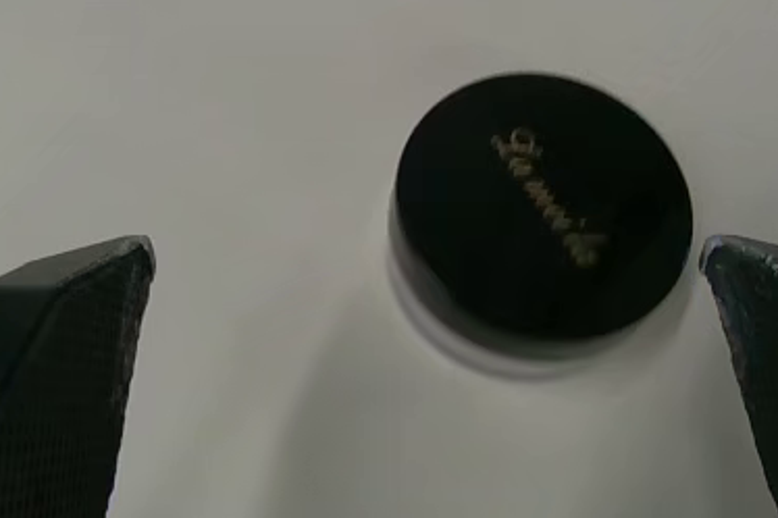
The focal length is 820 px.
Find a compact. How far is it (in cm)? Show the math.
Pixel: (543, 211)
Endpoints: (397, 170), (683, 265)
Apparent size = √((683 − 397)² + (265 − 170)²) = 301 px
Physical size ≈ 5.4 cm
Depth = focal length × physical size / apparent size = 820 × 5.4 / 301 = 14.7 cm
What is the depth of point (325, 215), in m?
0.173
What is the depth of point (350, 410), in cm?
15.4
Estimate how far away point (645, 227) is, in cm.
15.0
